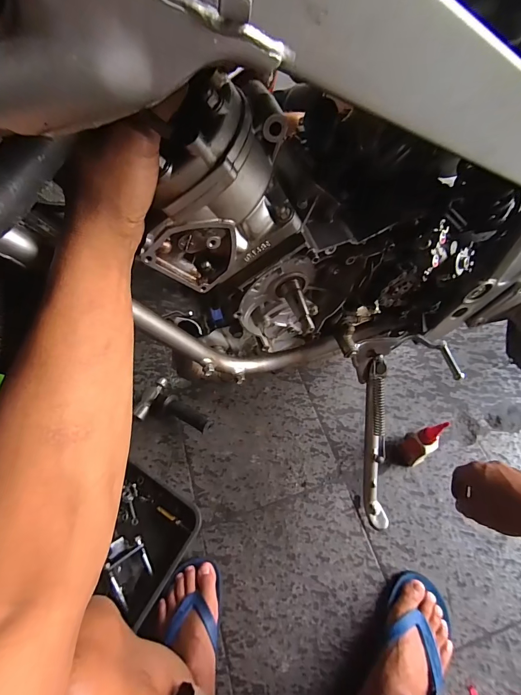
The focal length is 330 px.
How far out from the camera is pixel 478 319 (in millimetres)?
450

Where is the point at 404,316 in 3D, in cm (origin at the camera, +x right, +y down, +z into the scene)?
(19.4, -4.1, 45.0)

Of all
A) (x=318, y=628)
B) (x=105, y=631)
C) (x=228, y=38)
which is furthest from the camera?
(x=318, y=628)

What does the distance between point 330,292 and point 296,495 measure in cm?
44.3

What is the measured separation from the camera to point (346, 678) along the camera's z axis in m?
0.53

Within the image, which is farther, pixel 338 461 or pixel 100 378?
pixel 338 461

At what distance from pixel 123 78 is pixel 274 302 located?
11.73 inches

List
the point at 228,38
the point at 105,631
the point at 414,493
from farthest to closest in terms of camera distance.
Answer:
the point at 414,493 > the point at 105,631 > the point at 228,38

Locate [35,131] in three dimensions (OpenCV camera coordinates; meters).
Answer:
(-0.092, -0.088, 0.137)

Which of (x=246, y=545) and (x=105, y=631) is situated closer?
(x=105, y=631)

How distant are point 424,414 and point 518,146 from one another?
1.992ft

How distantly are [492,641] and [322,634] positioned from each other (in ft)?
0.89

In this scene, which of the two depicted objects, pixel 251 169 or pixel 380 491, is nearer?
pixel 251 169

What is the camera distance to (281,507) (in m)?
0.66

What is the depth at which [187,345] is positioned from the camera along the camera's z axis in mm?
380

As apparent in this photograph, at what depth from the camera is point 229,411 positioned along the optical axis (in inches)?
29.97

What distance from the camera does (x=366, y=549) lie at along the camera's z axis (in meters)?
0.62

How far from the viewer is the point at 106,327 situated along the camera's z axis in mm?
227

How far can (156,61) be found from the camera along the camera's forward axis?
13.0 centimetres

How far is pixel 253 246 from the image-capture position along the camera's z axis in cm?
32.2

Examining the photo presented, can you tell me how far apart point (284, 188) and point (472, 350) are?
71.2cm

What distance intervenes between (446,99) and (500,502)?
390 mm

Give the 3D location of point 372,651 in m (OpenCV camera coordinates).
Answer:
(0.181, 0.490, 0.540)
